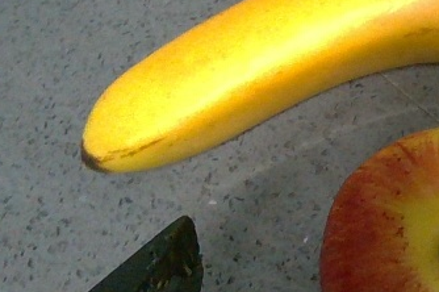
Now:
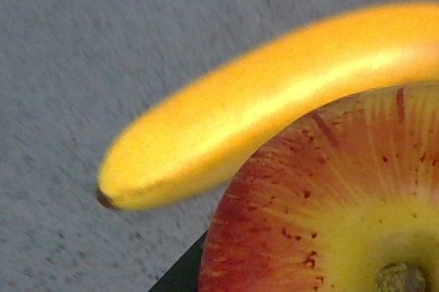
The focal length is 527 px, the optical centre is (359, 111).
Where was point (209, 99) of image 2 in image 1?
[207, 49]
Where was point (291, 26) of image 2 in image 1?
out of view
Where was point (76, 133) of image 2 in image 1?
[52, 90]
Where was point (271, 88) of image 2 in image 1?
[276, 37]
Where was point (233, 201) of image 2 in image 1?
on the gripper
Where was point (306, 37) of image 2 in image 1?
out of view
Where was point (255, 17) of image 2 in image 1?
out of view
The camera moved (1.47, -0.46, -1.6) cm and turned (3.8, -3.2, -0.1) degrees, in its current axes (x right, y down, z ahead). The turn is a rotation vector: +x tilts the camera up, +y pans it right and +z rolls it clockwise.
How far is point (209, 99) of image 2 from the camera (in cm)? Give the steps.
In image 1: (207, 49)
Lens distortion: small
Corrected for the turn = (207, 49) rotated by (-3.8, 3.2, 0.1) degrees = (239, 85)
Parallax in x = 239 - 209 = 30 px
Pixels from centre = 239 - 359 = -120 px
Depth = (focal length * move right - pixels from centre * move ahead) / parallax = (527 * 1.47 - (-120) * (-1.6)) / 30 = (774.69 - 192) / 30 = 582.69 / 30 = 19.4 cm
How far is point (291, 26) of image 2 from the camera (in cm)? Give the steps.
In image 1: out of view, so can't triangulate
Estimated depth ≈ 25.0 cm
